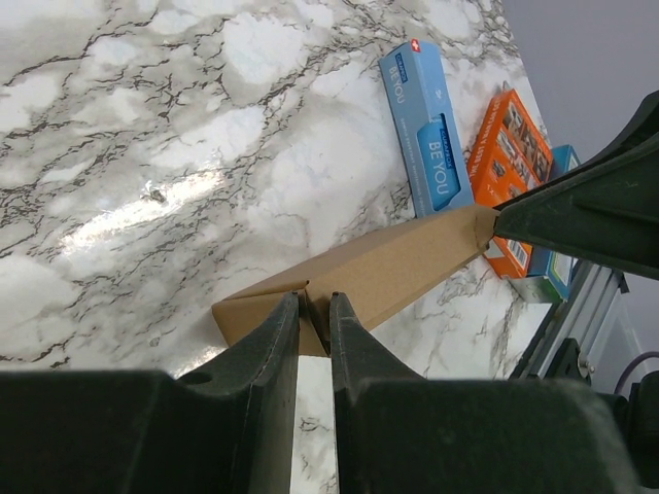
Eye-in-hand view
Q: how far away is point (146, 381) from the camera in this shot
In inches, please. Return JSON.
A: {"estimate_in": 1.4}
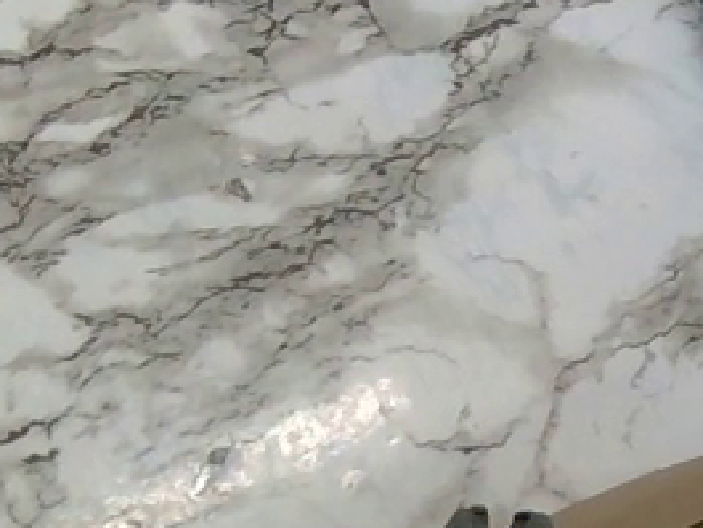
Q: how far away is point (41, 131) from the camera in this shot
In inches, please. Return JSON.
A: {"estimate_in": 10.3}
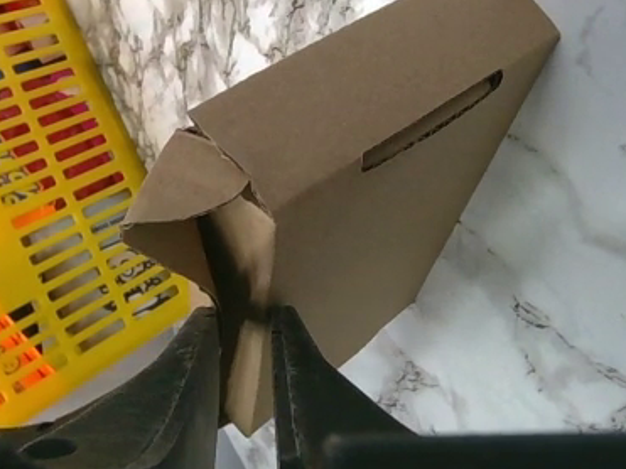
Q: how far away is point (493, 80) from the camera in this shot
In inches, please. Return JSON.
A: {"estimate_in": 5.5}
